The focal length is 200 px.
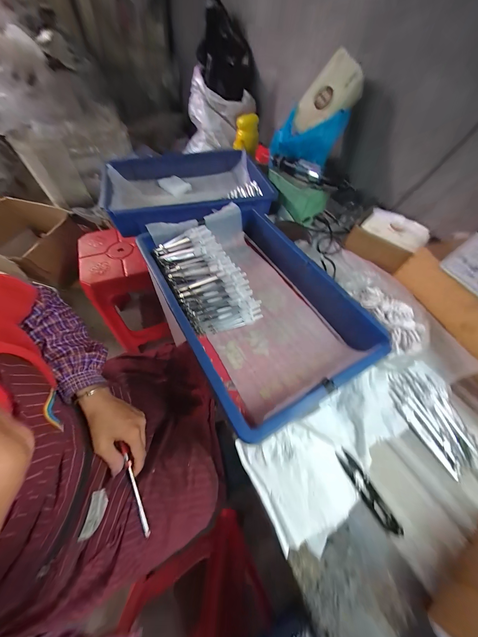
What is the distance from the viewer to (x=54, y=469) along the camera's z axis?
26.5cm

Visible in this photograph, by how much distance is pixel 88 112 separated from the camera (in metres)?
0.899

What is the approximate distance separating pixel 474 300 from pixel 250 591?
820 mm

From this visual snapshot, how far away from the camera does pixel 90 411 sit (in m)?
0.300

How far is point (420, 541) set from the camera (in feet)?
0.824

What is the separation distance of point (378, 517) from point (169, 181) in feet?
2.752

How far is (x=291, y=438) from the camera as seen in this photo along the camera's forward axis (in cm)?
28.8

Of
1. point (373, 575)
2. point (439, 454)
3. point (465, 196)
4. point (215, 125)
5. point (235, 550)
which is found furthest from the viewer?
point (215, 125)

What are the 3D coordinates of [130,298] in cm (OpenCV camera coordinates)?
(-59.5, -10.8, 111.4)

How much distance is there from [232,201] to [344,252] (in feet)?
0.984

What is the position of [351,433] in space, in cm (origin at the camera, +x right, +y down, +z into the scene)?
(16.8, 17.1, 30.2)

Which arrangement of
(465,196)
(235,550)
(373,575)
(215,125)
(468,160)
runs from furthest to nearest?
(215,125)
(235,550)
(465,196)
(468,160)
(373,575)

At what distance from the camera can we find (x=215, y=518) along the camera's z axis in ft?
2.104

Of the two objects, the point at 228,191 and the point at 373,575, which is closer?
the point at 373,575

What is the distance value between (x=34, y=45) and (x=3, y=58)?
10.8 cm

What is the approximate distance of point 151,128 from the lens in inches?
41.87

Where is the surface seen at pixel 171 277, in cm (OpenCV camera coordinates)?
(-12.4, -7.6, 37.1)

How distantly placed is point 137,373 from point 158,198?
1.573ft

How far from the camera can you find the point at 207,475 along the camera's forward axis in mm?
315

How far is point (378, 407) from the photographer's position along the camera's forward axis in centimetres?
32.3

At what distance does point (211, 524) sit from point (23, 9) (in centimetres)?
196.6

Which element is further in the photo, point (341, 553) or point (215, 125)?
point (215, 125)

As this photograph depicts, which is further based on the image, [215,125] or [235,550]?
[215,125]
